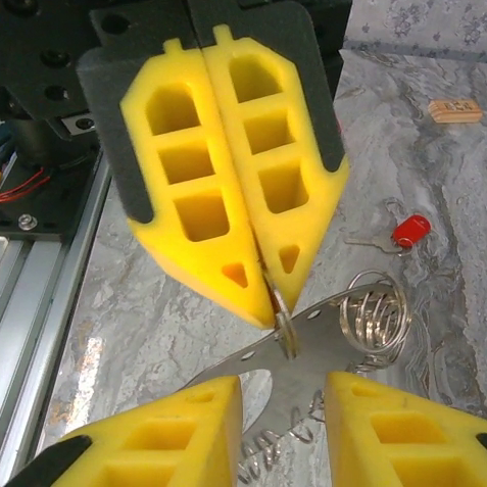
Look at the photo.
The red key at [410, 230] closer than 10 cm to the fingertips?
A. Yes
B. No
Answer: B
